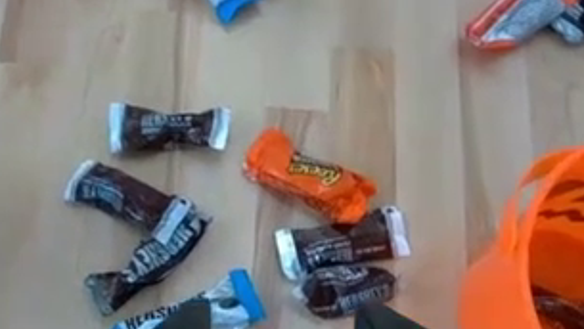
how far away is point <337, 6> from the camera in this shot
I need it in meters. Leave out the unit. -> 0.442
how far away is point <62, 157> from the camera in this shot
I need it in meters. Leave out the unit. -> 0.379
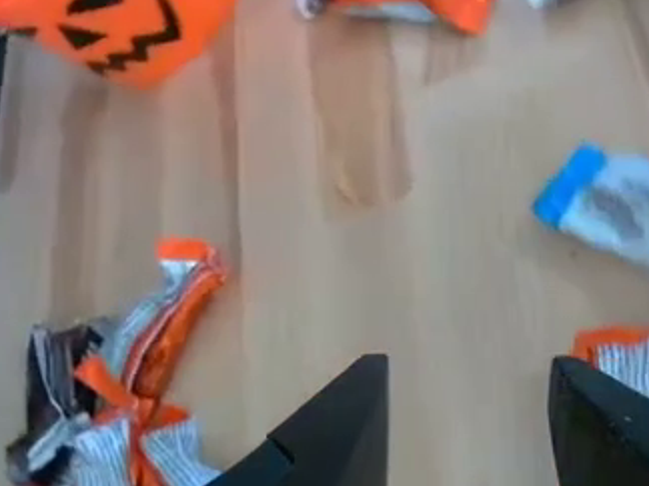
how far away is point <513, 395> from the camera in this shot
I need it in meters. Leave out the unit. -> 0.215
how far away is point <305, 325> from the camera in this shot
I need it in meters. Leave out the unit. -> 0.273
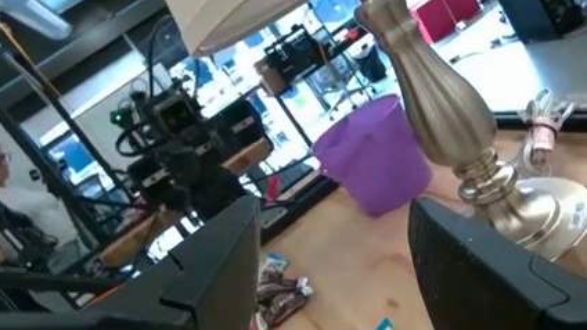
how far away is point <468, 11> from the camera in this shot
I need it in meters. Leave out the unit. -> 4.265
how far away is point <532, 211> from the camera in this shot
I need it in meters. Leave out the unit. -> 0.336
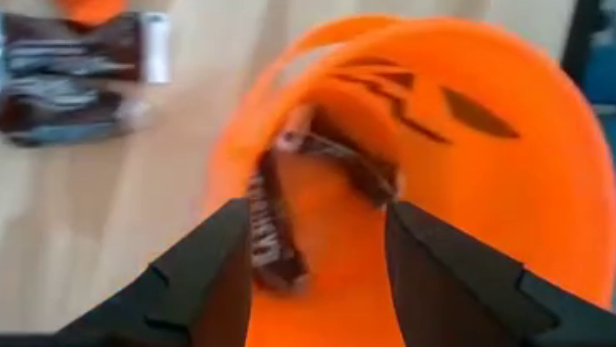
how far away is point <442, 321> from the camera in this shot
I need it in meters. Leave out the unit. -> 0.082
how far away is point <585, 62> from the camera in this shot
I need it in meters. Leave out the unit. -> 0.343
